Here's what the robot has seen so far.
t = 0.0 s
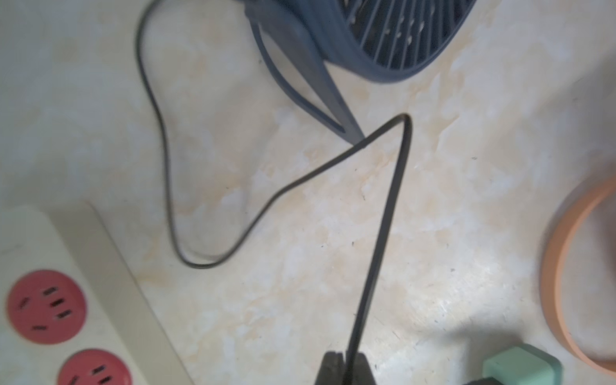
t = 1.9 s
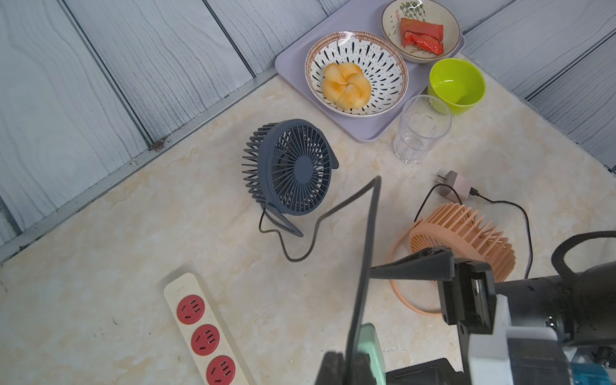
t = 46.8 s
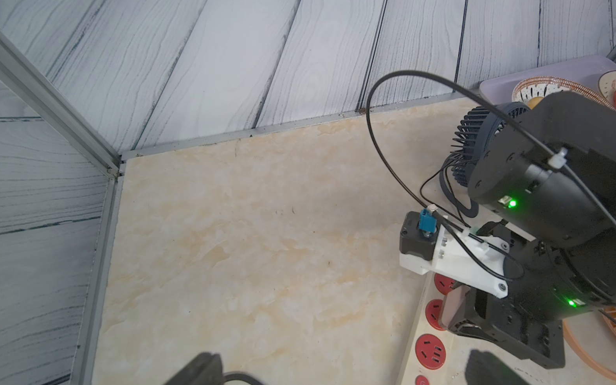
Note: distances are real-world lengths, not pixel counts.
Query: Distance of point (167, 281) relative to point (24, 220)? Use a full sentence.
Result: A straight line from point (24, 220) to point (167, 281) would be 18.9 cm long.
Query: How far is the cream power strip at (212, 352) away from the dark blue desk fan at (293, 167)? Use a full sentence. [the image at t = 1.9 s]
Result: The segment joining the cream power strip at (212, 352) and the dark blue desk fan at (293, 167) has a length of 25.8 cm.
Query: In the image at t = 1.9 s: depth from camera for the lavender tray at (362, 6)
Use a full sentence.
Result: The estimated depth of the lavender tray at (362, 6) from the camera is 62.3 cm.
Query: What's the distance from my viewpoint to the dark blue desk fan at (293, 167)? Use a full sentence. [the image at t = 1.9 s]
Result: The z-distance from the camera to the dark blue desk fan at (293, 167) is 37.5 cm.
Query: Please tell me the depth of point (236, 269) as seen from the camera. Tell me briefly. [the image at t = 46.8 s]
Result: Looking through the camera, point (236, 269) is about 39.8 cm away.
